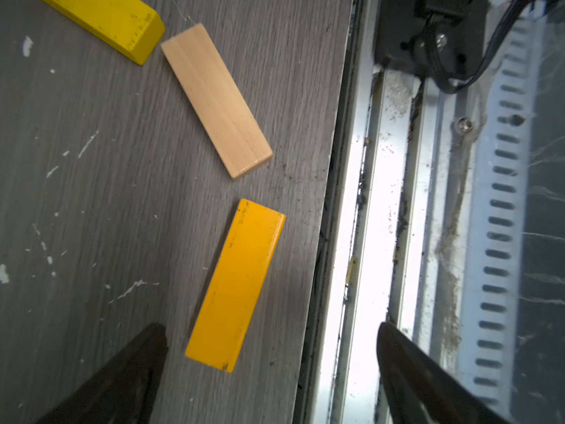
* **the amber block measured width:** 1.2 inches
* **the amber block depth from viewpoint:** 5.5 inches
